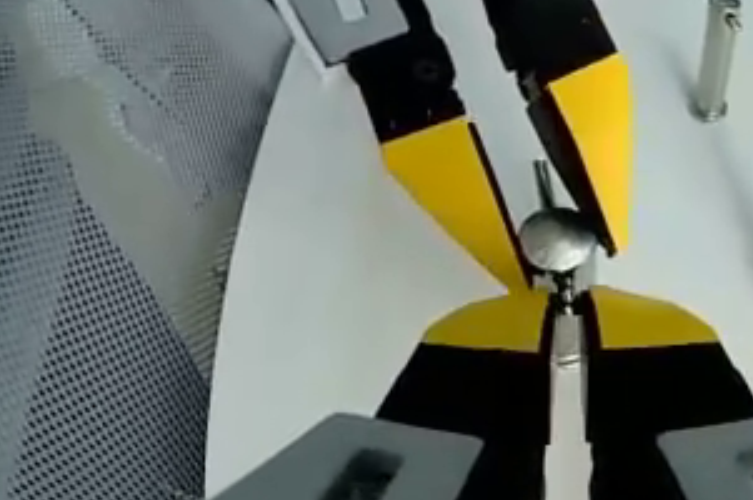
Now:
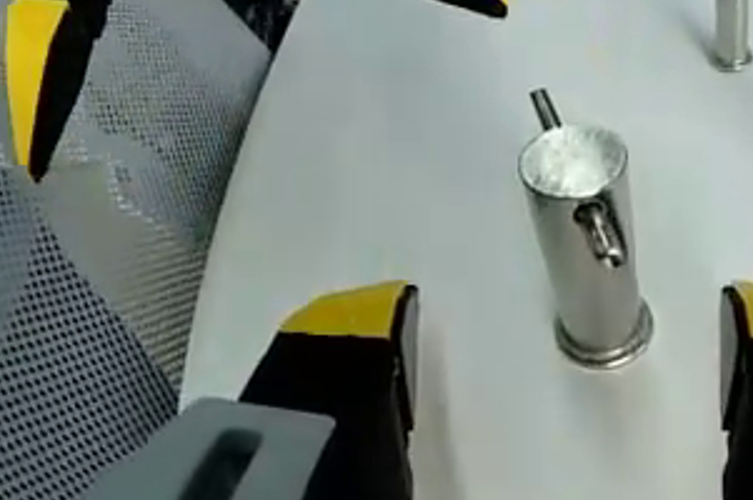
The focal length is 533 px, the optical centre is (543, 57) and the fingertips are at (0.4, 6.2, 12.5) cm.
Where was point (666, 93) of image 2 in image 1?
[644, 132]
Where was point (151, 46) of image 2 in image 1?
out of view
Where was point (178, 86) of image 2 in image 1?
[188, 38]
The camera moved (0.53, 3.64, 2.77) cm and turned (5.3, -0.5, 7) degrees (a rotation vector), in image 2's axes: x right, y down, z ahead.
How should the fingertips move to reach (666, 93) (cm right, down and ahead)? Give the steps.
Match in image 1: (644, 132)
Lens distortion: small
With the camera's turn undone = (644, 132) rotated by (-5.3, 0.5, -7) degrees = (662, 170)
Disparity in y = 170 - 93 = 77 px
Pixels from centre = 170 - 57 = 113 px
Depth = (focal length * move down - pixels from centre * move ahead) / disparity = (533 * 3.64 - 113 * 2.77) / 77 = (1940.12 - 313.01) / 77 = 1627.11 / 77 = 21.1 cm
Right of the camera = (x - centre x) * depth / focal length = (666 - 543) * 21.1 / 533 = 4.9 cm
Down from the camera = (y - centre y) * depth / focal length = (93 - 57) * 21.1 / 533 = 1.4 cm
Offset = (right, down, depth) - fingertips = (4.9, 1.4, 21.1) - (0.4, 6.2, 12.5) = (4.5, -4.8, 8.6) cm
Between the fingers? no
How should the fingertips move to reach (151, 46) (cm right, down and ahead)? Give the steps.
Match in image 1: out of view, so can't triangulate
Estimated depth ~ 22.5 cm
Right of the camera ~ -20.7 cm
Down from the camera ~ -0.6 cm
Offset = (right, down, depth) - fingertips = (-20.7, -0.6, 22.5) - (0.4, 6.2, 12.5) = (-21.1, -6.8, 10.0) cm
Between the fingers? no
